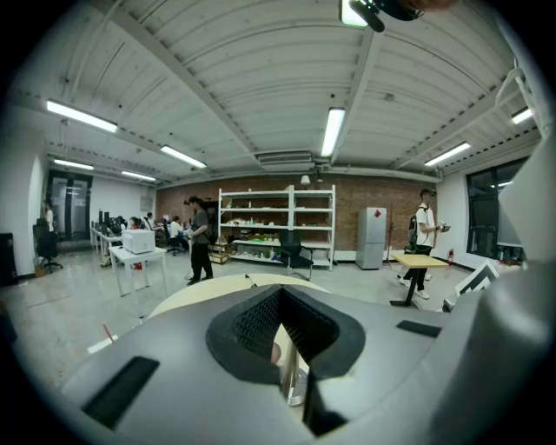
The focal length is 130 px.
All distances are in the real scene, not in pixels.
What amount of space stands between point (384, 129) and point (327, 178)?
1.861 meters

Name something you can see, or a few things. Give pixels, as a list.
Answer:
- lamp stem [291,373]

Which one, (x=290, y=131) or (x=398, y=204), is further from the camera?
(x=398, y=204)

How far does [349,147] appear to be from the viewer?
8.471 ft

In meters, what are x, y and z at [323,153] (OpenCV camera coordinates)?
(0.841, -1.288, 2.279)

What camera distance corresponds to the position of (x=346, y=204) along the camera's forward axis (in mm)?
3319

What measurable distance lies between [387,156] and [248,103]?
341.6cm

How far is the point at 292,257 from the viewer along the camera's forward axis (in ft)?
8.069

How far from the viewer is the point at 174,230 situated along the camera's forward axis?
341.6 centimetres

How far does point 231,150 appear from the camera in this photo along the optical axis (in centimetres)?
290.3

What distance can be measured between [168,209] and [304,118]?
19.272 ft

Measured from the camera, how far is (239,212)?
12.533 feet

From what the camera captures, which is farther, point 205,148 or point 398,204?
point 398,204

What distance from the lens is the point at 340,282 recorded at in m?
2.295

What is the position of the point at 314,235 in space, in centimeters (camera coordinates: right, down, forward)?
(92.8, 38.9, 345.3)

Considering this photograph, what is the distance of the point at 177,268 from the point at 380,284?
4.413 metres

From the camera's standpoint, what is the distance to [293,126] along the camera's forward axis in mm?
2060

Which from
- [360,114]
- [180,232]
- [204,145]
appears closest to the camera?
[360,114]
